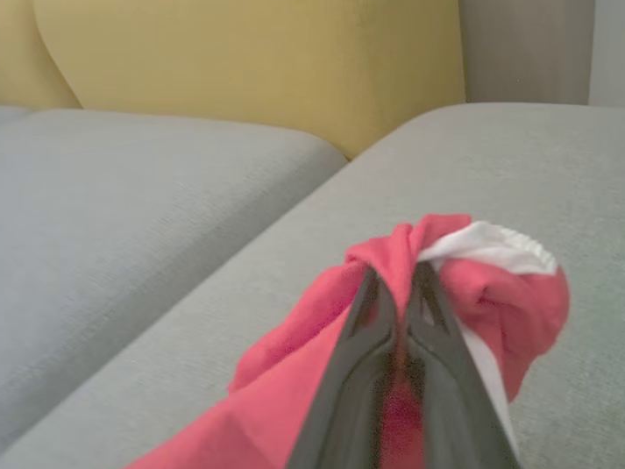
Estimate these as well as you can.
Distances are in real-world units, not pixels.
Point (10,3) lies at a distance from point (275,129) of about 46.5 in.
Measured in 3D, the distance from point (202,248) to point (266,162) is 6.5 in.
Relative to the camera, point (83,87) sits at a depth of 53.0 in.
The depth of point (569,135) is 15.9 in.
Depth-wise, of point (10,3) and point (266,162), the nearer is point (266,162).
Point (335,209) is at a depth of 16.5 in.
